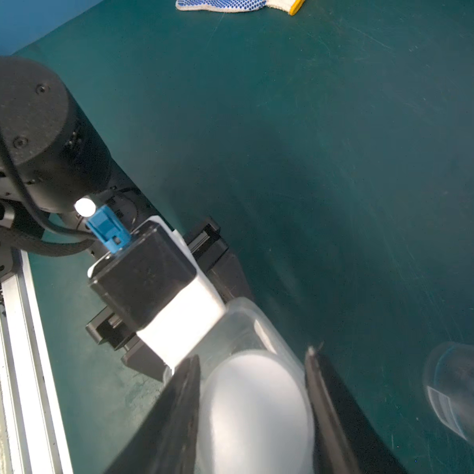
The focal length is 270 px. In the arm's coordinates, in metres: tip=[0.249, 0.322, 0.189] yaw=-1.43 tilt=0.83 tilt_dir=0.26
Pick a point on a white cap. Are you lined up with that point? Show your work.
White cap: pixel (255, 410)
Where the gripper would land if it went straight down: (246, 373)
Offset right in the picture ≈ 0.004 m
Offset up in the picture ≈ -0.006 m
Picture right, in the arm's axes = (cos(yaw), sin(yaw)) = (cos(-1.43), sin(-1.43)) = (0.140, -0.990)
Picture up, in the arm's axes = (-sin(yaw), cos(yaw)) = (0.990, 0.140)
Move = offset right × picture right + offset up × picture up = 0.004 × (0.140, -0.990) + (-0.006) × (0.990, 0.140) = (-0.005, -0.005) m
Target = tip + move = (0.249, 0.322) + (-0.005, -0.005) = (0.244, 0.317) m
Length of the move = √((-0.005)² + (-0.005)²) = 0.007 m
Lined up (within 0.02 m)? 0.007 < 0.02, so yes
